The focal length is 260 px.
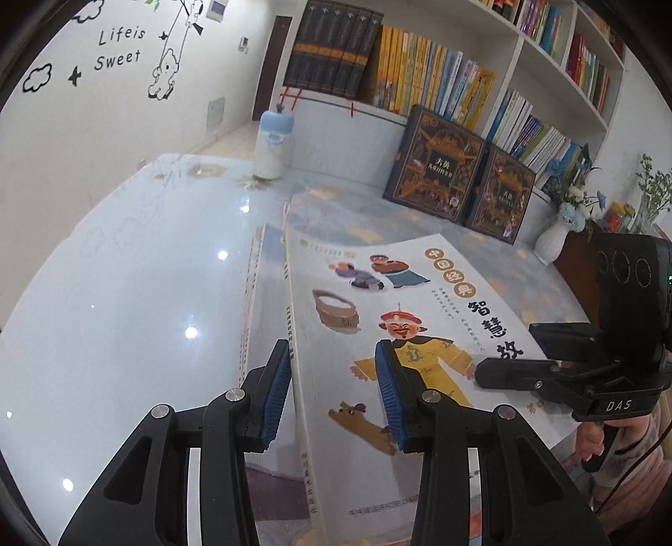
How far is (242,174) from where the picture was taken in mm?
479

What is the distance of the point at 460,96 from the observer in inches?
18.26

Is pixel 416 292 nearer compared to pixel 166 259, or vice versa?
pixel 416 292

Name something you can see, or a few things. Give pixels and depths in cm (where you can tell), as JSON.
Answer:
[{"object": "glossy pale-blue tabletop", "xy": [126, 294], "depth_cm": 21.7}, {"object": "white bookshelf", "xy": [525, 42]}]

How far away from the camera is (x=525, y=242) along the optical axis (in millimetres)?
707

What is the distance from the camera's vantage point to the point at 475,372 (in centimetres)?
12.3

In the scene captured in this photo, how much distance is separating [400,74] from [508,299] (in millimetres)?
538

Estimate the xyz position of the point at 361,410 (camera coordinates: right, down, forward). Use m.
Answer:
(0.014, 0.064, 0.116)

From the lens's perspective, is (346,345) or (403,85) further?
(403,85)

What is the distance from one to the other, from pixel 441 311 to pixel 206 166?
540mm

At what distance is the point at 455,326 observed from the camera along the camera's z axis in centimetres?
16.5

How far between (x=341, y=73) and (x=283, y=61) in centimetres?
12.6

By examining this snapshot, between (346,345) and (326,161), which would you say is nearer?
(346,345)

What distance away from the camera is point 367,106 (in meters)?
0.46

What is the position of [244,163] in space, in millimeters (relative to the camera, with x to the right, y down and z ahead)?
(-203, -270, 527)

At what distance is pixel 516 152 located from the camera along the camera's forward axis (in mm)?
562

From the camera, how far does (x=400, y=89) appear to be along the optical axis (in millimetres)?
466

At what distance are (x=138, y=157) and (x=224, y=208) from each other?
5.542 ft
